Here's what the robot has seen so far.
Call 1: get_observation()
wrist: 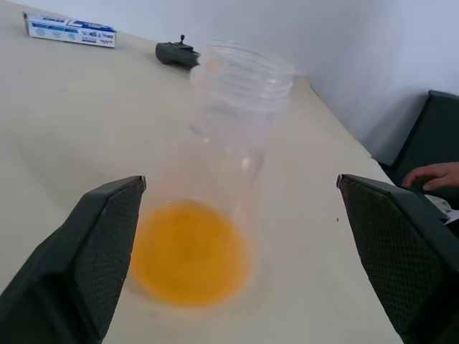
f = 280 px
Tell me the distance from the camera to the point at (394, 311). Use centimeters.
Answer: 6.9 cm.
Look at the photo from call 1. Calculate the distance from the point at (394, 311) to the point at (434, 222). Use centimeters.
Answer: 2.4 cm.
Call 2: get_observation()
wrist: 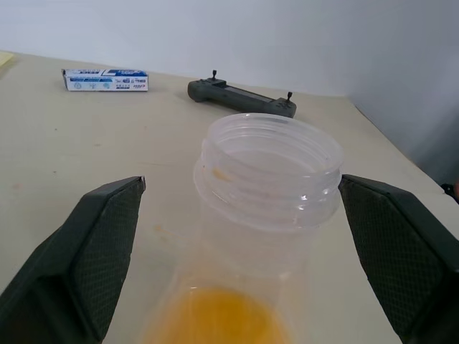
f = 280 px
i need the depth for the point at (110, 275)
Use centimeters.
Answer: 7.1 cm.
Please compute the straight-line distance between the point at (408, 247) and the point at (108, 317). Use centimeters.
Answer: 7.4 cm.
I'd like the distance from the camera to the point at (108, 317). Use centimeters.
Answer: 7.0 cm.
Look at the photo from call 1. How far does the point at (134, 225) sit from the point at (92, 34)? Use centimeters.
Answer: 61.1 cm.
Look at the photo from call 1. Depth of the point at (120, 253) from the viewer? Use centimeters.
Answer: 7.8 cm.
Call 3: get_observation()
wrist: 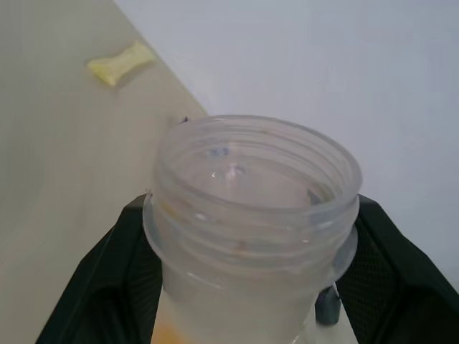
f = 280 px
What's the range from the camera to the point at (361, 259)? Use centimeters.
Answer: 7.0 cm.
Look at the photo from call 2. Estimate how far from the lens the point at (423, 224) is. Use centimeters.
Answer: 6.4 cm.
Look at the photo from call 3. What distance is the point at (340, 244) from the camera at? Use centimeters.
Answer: 6.9 cm.
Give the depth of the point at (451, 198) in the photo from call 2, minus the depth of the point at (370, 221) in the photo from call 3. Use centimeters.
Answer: 34.3 cm.
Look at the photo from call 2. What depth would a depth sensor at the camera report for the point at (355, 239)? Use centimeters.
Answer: 8.9 cm.
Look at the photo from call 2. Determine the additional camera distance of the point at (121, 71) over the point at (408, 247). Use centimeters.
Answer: 51.2 cm.
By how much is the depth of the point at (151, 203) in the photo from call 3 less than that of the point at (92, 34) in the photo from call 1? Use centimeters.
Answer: 49.5 cm.
